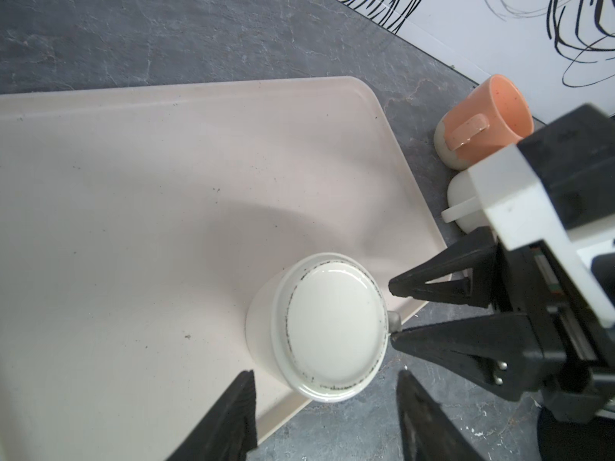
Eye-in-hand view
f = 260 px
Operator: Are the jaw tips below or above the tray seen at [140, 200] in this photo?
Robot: below
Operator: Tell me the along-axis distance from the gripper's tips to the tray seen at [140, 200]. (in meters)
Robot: 0.128 meters
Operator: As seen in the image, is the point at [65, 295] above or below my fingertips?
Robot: above
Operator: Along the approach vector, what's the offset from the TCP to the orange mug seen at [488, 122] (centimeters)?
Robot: 27.1 centimeters
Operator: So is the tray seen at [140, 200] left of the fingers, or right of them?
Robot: left
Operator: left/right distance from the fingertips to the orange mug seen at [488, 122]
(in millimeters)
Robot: 200 millimeters right
